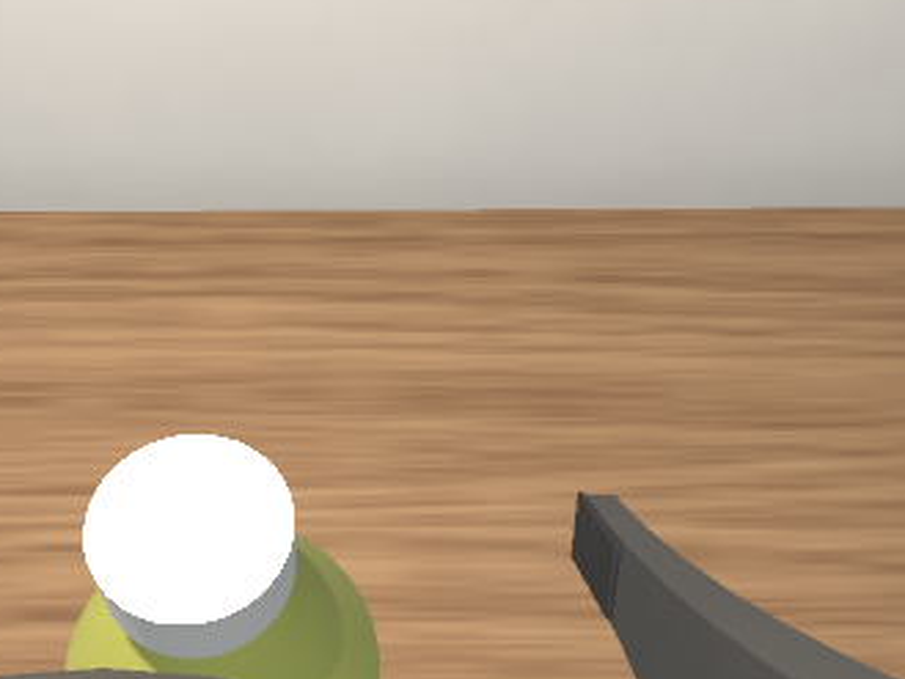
Input: how far do I still have to push forward to be even with point (180, 295)
Roughly is fine. Reply in plain English.
Output: The forward offset of point (180, 295) from the gripper's fingertips along the tool axis is 272 millimeters.
Input: Which one is the hand closer to, the bottle or point (232, 281)? Reply in plain English.
Output: Of point (232, 281) and the bottle, the fingertips are closer to the bottle.
Input: left shift needed to align gripper with point (180, 295)? (Y/N)
Output: Y
